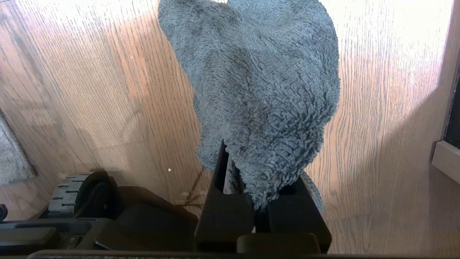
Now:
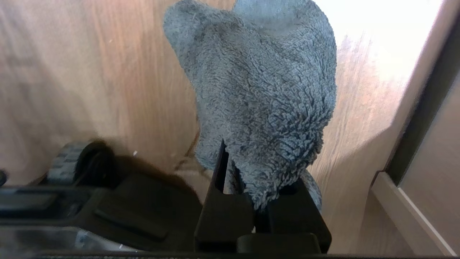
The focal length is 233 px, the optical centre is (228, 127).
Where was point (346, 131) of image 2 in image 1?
[388, 102]
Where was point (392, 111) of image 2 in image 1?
[435, 69]
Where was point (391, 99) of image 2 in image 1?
[431, 56]
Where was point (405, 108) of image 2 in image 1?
[450, 63]
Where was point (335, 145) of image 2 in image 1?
[379, 120]
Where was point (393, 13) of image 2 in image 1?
out of view
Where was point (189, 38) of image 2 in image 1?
moved
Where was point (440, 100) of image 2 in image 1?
out of view
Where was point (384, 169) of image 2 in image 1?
[442, 138]
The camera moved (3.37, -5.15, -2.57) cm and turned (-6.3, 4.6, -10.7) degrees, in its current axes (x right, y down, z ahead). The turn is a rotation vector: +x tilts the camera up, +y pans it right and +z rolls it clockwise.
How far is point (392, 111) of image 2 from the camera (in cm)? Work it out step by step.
Match in image 1: (435, 69)
Lens distortion: too large to triangulate
Depth: about 47.4 cm
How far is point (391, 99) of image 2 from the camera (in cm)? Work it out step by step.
Match in image 1: (431, 56)
Lens distortion: too large to triangulate
Depth: about 46.2 cm
